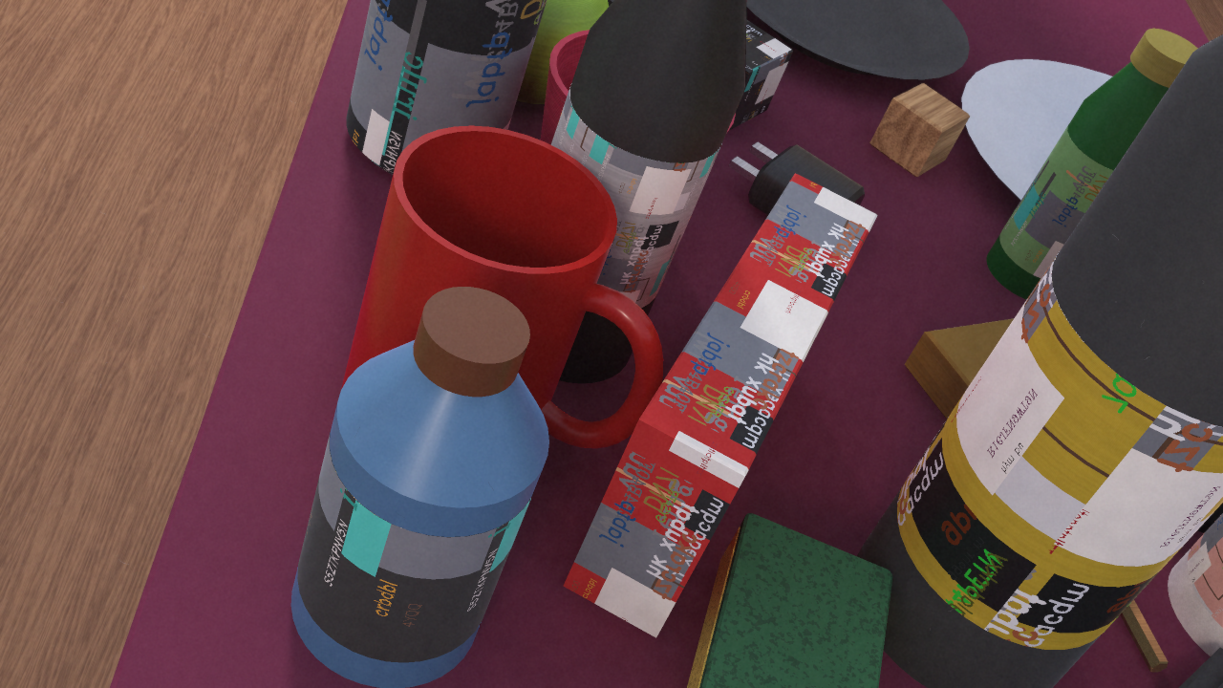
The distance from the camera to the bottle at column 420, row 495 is 0.380m.
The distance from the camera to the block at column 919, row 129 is 0.755m.
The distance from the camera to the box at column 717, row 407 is 0.447m.
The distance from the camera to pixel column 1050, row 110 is 0.862m.
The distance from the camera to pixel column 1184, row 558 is 0.586m.
